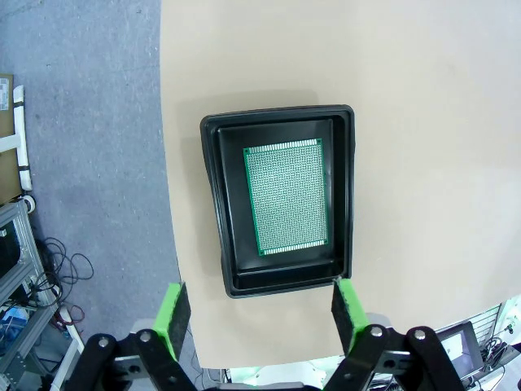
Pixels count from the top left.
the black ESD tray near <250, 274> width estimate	13.0 centimetres
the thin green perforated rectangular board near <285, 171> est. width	7.8 centimetres
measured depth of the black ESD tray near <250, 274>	31.9 centimetres
